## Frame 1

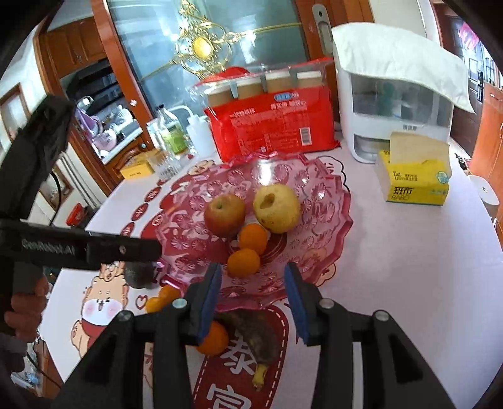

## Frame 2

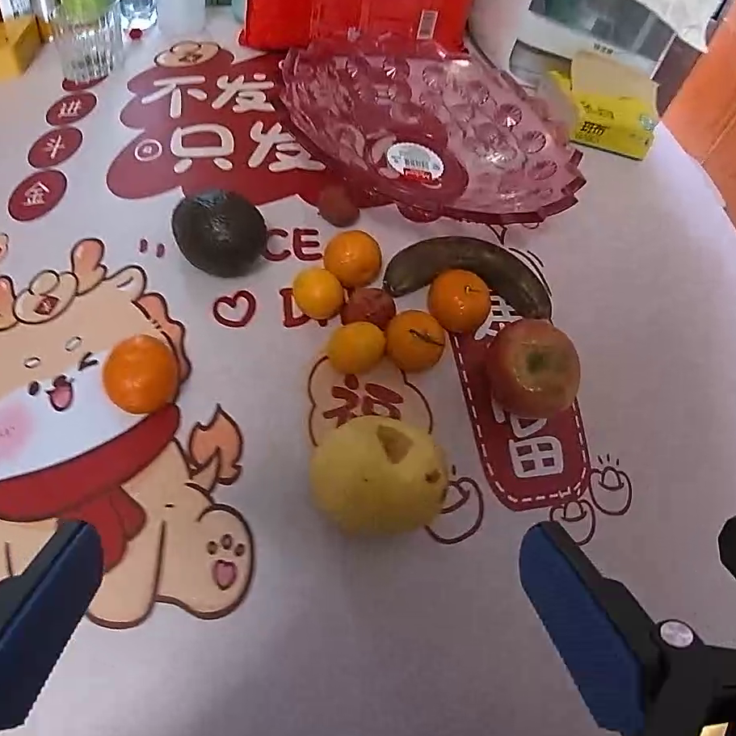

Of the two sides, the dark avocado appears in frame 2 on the left.
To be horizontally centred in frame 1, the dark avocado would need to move right.
